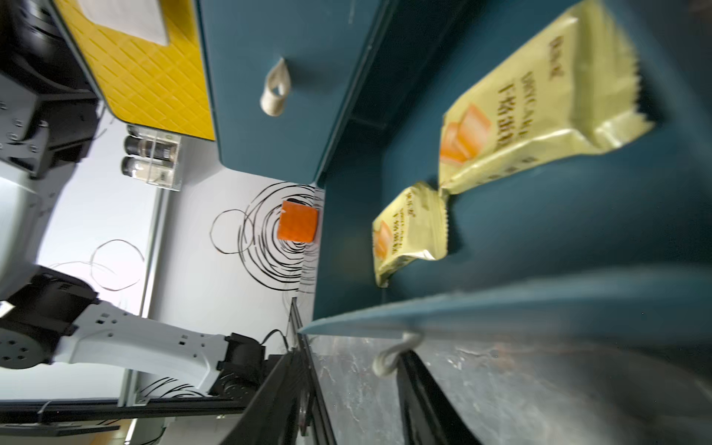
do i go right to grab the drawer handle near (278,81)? No.
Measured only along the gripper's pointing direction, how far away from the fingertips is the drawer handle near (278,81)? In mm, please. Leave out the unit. 66
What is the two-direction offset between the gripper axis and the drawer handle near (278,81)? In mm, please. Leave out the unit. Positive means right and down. -34, -91
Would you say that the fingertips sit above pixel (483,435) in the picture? Yes.
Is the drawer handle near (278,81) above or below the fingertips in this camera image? Above.
